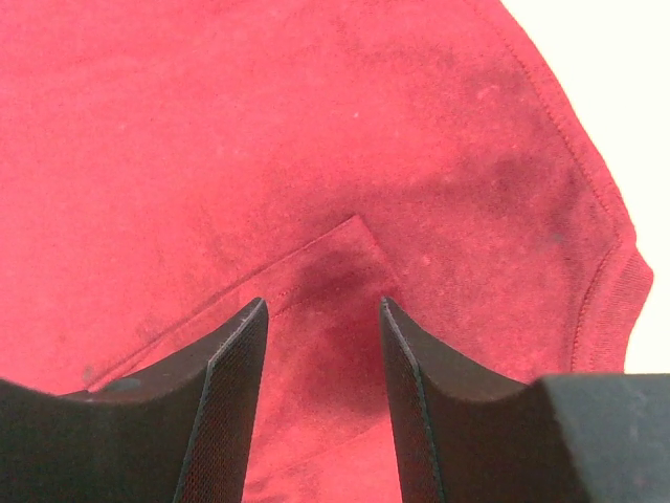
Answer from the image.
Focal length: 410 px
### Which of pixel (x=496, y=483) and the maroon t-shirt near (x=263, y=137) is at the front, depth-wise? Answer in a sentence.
Between the maroon t-shirt near (x=263, y=137) and pixel (x=496, y=483), the nearer to the camera turns out to be pixel (x=496, y=483).

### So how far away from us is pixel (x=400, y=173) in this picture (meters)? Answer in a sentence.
The distance between the lens and pixel (x=400, y=173) is 0.169 metres.

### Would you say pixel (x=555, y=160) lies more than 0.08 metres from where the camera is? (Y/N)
Y

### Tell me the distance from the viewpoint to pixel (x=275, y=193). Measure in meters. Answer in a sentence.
In this image, the depth of pixel (x=275, y=193) is roughly 0.172 metres.

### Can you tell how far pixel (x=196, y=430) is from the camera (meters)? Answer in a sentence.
The distance between the lens and pixel (x=196, y=430) is 0.078 metres.

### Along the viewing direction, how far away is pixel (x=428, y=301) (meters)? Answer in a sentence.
The camera is separated from pixel (x=428, y=301) by 0.179 metres.

